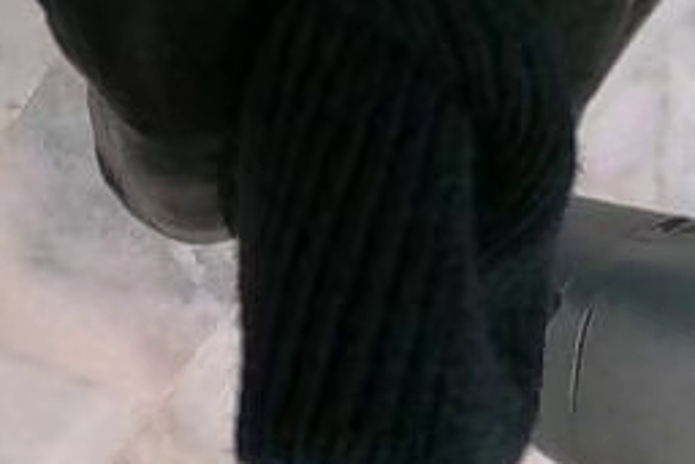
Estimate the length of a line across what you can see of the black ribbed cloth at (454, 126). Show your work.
Physical size ≈ 1.8 cm
Opposite edges: (246, 105), (570, 138)
Size in pixels = √((570 - 246)² + (138 - 105)²) = 326 px
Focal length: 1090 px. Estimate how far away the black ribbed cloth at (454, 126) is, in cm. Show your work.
Distance = focal length × physical size / size in pixels = 1090 × 1.8 / 326 = 6.0 cm
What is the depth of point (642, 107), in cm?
96.7
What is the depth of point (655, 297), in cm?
29.4
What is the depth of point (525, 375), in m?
0.071
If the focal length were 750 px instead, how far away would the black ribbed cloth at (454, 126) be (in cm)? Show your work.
Distance = focal length × physical size / size in pixels = 750 × 1.8 / 326 = 4.1 cm
